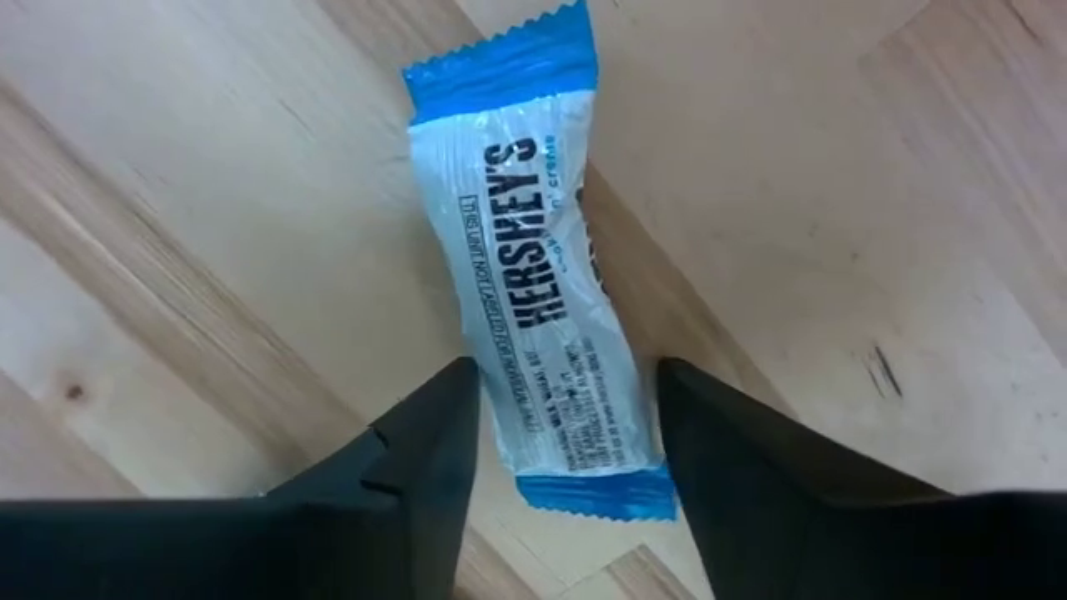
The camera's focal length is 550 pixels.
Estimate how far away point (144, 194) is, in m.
0.109
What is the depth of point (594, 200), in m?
0.101
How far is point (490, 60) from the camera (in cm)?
8.7
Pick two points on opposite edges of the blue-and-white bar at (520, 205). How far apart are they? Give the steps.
True size ≈ 9.0 cm
Edges: (491, 39), (576, 513)
Size in the image = √((576 - 491)² + (513 - 39)²) = 482 px
